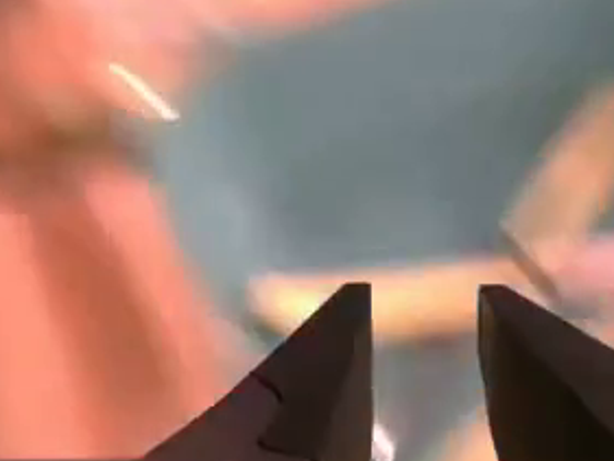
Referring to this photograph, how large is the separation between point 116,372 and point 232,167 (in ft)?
0.356

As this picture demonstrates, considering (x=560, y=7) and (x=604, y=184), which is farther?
(x=604, y=184)

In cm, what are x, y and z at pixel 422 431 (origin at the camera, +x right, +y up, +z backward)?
(4.5, -7.6, -27.2)

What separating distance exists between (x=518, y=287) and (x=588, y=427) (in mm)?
248

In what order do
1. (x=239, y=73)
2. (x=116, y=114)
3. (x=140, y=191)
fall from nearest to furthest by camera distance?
(x=239, y=73) < (x=140, y=191) < (x=116, y=114)

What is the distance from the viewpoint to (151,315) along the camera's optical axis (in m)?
0.325

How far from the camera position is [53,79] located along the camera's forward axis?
443 millimetres

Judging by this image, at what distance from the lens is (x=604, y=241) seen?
0.310 metres

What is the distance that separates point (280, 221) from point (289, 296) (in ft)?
0.117

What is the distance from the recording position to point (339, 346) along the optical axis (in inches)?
3.22

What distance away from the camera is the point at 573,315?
291 mm

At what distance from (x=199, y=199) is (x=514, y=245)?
147mm

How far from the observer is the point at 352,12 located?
24.7cm

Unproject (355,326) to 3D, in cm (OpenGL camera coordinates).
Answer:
(0.6, -1.2, -8.8)

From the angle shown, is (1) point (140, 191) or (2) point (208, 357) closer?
(2) point (208, 357)

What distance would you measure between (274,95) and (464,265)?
11.8 cm

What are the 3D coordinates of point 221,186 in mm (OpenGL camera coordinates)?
(-31, 16, -264)

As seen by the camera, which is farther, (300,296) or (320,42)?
(300,296)

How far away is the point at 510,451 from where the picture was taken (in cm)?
9.0

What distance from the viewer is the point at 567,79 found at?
12.62 inches

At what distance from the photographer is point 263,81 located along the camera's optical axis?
25.3 centimetres

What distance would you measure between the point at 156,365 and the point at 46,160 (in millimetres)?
152

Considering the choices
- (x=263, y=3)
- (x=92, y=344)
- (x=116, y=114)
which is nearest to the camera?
(x=92, y=344)
